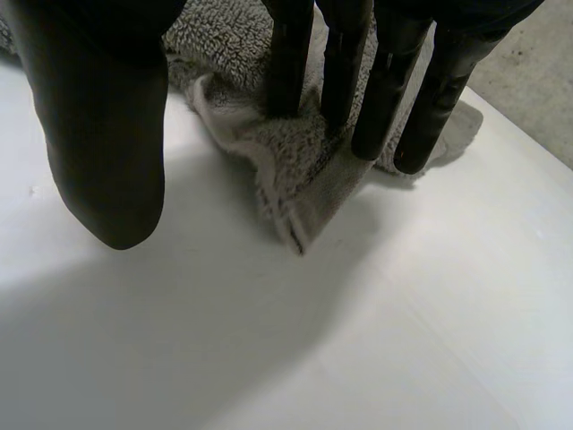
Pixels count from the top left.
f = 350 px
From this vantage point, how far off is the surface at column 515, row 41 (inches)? 21.0
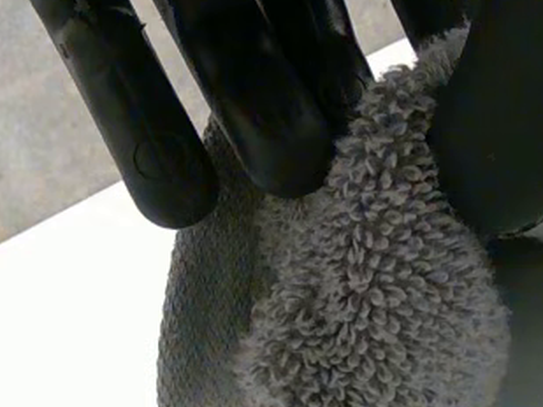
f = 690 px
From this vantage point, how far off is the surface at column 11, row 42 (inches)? 25.5
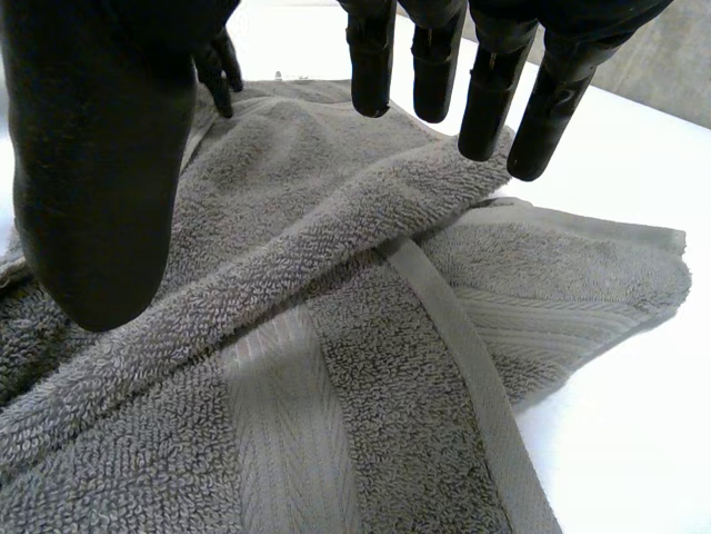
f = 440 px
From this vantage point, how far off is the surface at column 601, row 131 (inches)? 20.4
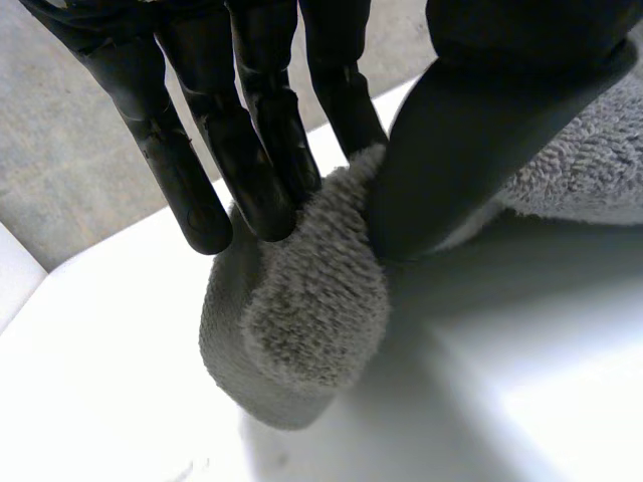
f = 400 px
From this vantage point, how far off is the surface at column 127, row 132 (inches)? 24.9
